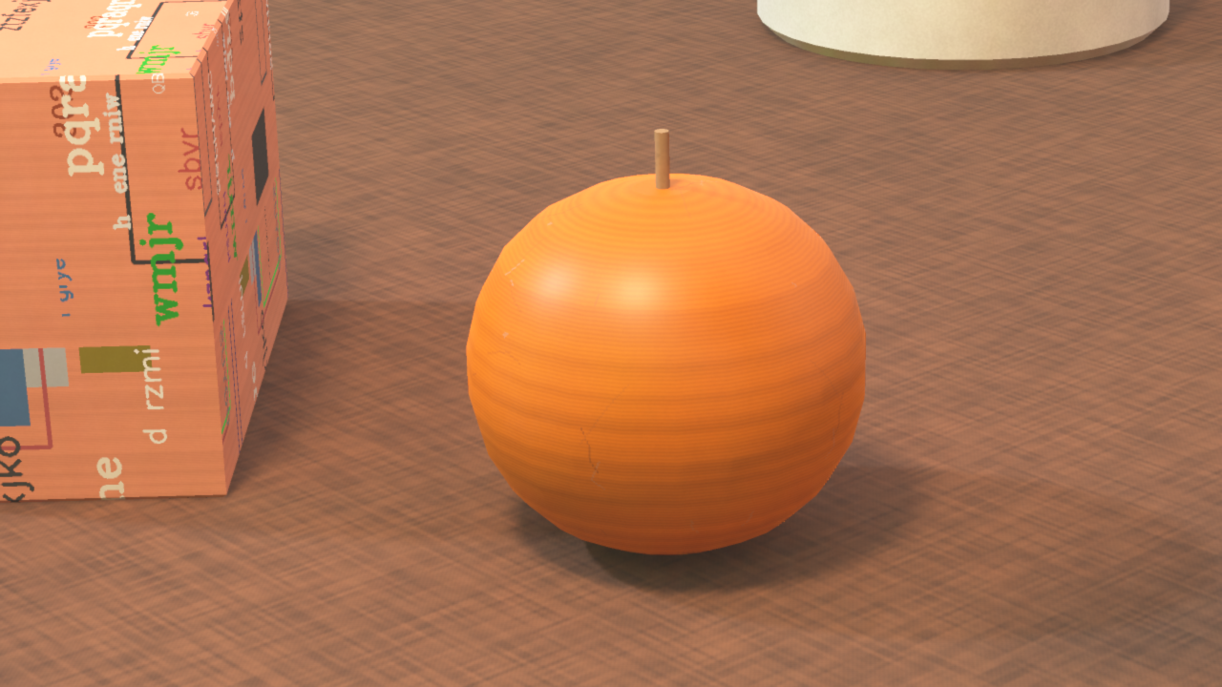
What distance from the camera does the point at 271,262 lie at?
0.615 meters

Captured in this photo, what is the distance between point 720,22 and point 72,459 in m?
0.386

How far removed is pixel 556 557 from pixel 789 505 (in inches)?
1.77

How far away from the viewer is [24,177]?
0.516m

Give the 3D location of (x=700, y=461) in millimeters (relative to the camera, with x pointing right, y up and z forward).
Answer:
(15, -20, 476)

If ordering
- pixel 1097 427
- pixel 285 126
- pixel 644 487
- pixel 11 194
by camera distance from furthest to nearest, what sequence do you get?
1. pixel 285 126
2. pixel 1097 427
3. pixel 11 194
4. pixel 644 487

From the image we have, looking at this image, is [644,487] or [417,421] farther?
[417,421]

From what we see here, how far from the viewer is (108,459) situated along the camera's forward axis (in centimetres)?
53.5

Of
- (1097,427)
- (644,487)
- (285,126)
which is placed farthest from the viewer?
(285,126)

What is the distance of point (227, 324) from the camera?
1.788 ft

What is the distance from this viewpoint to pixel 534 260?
1.600ft

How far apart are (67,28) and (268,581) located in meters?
0.118

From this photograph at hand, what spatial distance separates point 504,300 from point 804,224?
0.055m

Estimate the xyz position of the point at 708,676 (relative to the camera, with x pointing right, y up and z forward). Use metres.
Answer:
(0.016, -0.054, 0.463)

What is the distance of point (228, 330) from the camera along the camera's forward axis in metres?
0.546

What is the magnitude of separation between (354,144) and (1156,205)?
0.213m

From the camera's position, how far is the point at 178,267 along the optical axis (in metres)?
0.522

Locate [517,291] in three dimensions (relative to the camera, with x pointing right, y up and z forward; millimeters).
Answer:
(-16, 9, 486)

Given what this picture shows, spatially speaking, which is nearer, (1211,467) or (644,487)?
(644,487)

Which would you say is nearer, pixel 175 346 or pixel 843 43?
pixel 175 346

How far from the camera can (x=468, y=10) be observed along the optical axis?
0.899 meters

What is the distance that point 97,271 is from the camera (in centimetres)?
52.2

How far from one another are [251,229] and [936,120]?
0.247 m
